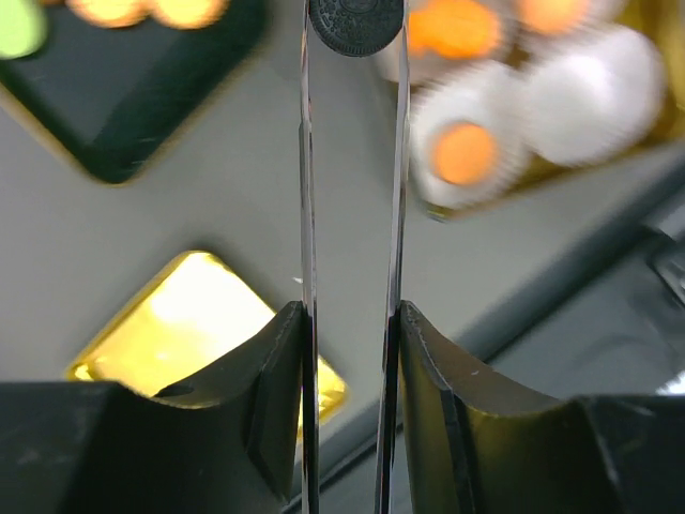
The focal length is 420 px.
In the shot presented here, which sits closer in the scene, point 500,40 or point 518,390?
point 518,390

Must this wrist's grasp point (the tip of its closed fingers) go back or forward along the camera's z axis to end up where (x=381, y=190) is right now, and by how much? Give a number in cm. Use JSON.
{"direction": "forward", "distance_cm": 16.1}

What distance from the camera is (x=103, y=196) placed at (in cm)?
31.4

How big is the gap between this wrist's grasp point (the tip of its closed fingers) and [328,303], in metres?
0.187

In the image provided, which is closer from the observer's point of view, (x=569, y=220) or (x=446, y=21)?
(x=446, y=21)

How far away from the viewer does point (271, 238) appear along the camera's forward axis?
32.1 cm

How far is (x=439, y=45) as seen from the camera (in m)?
0.266

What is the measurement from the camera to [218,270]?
0.326 meters

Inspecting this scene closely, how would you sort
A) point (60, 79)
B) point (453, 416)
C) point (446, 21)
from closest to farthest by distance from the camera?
point (453, 416), point (446, 21), point (60, 79)

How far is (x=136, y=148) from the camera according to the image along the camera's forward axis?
0.988 ft

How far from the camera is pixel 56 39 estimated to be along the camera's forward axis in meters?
0.284

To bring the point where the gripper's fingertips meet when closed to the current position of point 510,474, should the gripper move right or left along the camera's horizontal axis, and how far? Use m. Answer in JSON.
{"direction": "right", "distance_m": 0.019}

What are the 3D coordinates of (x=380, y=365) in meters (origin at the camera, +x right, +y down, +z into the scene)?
(0.027, 0.090, 0.348)

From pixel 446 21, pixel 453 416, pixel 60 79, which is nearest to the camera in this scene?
pixel 453 416

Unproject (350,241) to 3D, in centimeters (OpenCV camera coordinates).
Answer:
(0.2, -1.2, 32.1)

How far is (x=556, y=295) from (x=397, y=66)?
0.719 feet

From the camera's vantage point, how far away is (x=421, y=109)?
0.264 m

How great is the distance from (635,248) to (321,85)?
0.887ft

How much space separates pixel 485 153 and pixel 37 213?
0.338 metres

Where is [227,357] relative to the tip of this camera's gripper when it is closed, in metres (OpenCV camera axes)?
(-0.028, 0.003, -0.055)

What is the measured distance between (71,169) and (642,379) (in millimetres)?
483

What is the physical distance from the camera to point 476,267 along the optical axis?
325 mm

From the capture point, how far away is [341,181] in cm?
30.9

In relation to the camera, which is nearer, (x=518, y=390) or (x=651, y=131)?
(x=518, y=390)

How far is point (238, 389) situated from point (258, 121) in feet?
0.854

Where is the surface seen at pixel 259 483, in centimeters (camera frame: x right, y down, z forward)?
(-1.6, 4.1, 7.6)

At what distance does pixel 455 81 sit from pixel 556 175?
9.2 cm
